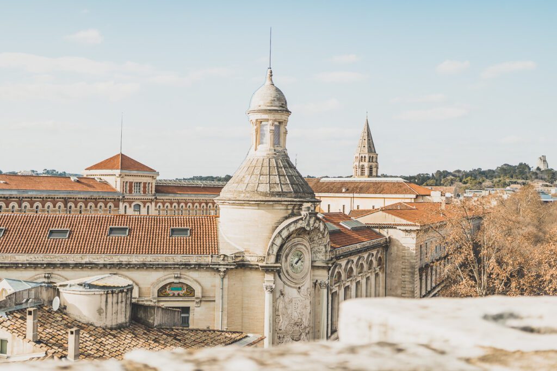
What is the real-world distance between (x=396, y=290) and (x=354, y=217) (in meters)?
11.6

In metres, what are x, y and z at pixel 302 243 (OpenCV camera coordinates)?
(1.30, 3.18, 30.00)

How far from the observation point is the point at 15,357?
19.2 meters

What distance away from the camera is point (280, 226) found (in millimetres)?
28891

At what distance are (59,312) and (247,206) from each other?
11.0 metres

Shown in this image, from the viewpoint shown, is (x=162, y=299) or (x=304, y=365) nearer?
(x=304, y=365)

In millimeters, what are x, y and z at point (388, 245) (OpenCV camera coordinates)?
(9086, 5005, 45125)

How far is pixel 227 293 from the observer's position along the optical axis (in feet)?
94.7

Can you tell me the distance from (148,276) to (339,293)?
1245 cm

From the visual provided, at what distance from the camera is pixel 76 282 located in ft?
79.1

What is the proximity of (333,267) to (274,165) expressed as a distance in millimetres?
7214

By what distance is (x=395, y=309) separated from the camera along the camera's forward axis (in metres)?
4.82

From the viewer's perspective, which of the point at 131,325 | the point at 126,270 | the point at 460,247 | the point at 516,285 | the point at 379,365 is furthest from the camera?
the point at 460,247

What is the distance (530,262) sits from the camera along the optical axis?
3906 centimetres

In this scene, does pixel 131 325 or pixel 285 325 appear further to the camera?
pixel 285 325

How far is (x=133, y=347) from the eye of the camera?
68.5 ft

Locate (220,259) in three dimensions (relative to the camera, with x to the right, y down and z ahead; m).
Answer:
(-3.07, 3.92, 28.62)

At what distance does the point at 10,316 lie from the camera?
2111 centimetres

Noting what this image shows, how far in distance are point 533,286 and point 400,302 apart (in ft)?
123

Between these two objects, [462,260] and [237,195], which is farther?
[462,260]

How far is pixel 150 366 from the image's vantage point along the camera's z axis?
3.85m

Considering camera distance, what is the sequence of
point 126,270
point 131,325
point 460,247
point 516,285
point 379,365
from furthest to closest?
point 460,247 → point 516,285 → point 126,270 → point 131,325 → point 379,365

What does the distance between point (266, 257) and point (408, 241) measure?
19514 millimetres
